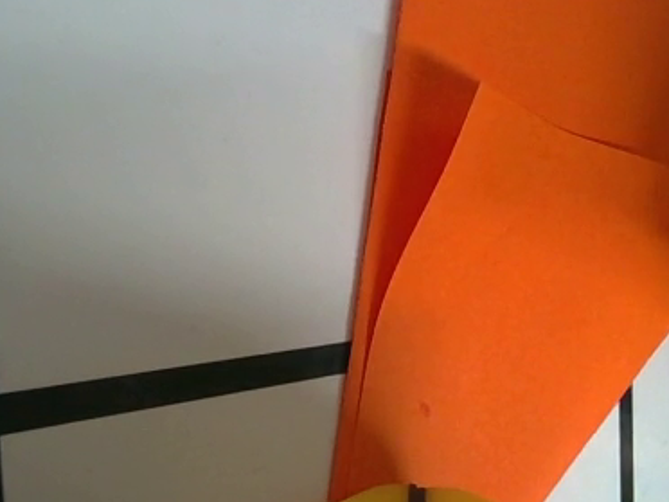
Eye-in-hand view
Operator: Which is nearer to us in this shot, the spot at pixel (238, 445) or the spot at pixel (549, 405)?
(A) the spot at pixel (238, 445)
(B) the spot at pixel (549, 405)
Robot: (A) the spot at pixel (238, 445)
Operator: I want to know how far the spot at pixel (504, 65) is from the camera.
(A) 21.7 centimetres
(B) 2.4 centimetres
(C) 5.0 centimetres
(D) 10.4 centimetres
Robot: (D) 10.4 centimetres
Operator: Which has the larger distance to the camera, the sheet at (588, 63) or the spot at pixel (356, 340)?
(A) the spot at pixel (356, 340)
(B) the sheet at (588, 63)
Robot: (B) the sheet at (588, 63)
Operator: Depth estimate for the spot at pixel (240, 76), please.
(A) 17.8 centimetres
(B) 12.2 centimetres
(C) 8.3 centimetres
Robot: (C) 8.3 centimetres
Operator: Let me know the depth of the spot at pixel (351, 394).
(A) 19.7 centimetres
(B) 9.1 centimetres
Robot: (B) 9.1 centimetres
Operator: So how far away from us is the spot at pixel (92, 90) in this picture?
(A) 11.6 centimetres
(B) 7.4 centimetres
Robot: (B) 7.4 centimetres
